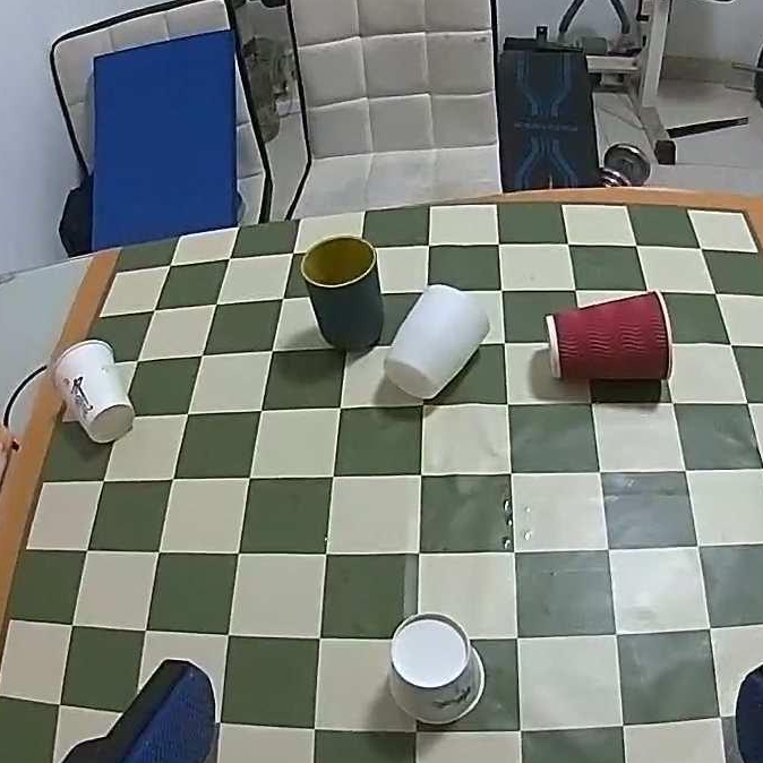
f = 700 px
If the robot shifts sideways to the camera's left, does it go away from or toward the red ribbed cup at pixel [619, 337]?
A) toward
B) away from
B

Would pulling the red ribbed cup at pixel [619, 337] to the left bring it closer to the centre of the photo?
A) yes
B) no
A

